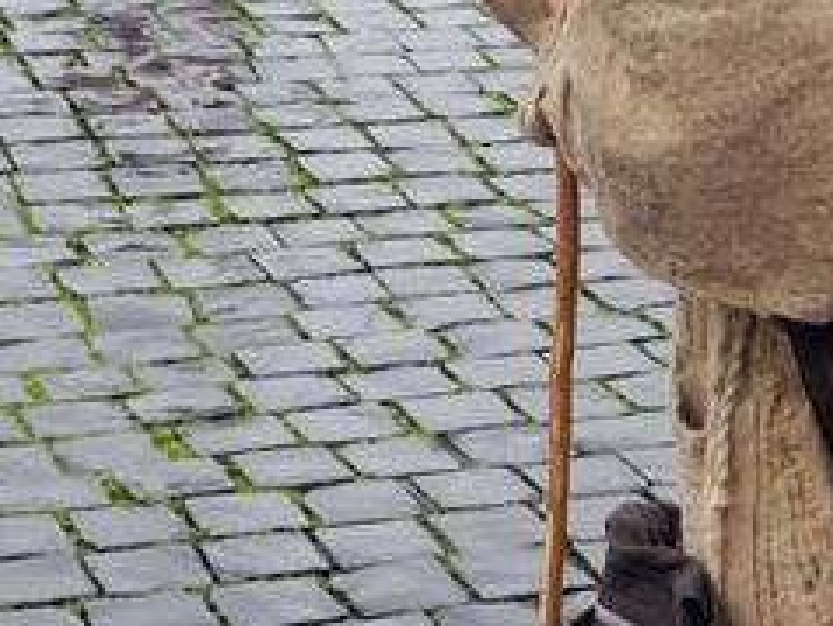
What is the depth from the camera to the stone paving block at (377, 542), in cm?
477.3
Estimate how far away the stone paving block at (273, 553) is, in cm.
471.5
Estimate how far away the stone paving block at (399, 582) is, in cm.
463.7
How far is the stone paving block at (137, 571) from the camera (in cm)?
465.2
